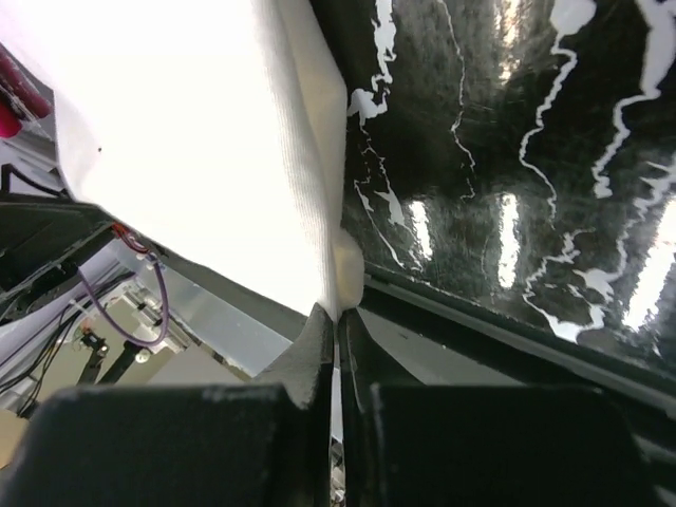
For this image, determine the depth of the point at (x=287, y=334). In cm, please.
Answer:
36.2 cm
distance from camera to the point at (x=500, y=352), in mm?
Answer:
174 mm
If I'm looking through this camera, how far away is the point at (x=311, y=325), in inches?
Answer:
4.7 in
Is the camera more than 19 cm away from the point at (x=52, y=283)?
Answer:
yes
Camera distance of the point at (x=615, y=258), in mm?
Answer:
103 mm
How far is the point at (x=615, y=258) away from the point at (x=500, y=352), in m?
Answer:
0.082 m
